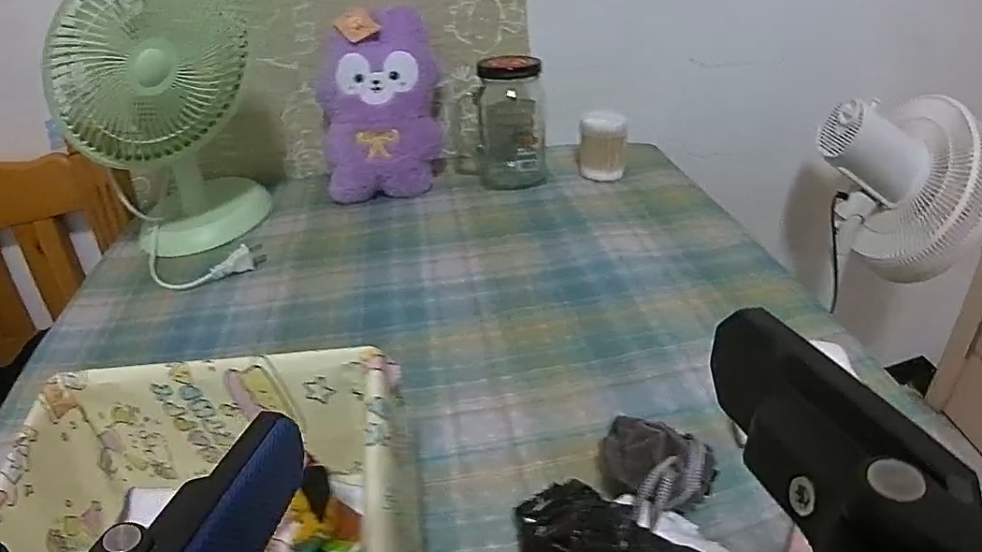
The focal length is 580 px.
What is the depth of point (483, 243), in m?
0.547
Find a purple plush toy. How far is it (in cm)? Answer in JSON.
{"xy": [382, 114], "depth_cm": 60.3}
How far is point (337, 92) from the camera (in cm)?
60.3
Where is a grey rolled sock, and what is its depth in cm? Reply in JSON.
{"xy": [654, 446], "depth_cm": 26.5}
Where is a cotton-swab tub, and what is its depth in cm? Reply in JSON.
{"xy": [604, 147], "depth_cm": 65.7}
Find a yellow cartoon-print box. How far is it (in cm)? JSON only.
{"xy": [382, 544], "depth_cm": 17.2}
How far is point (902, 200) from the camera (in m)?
0.700
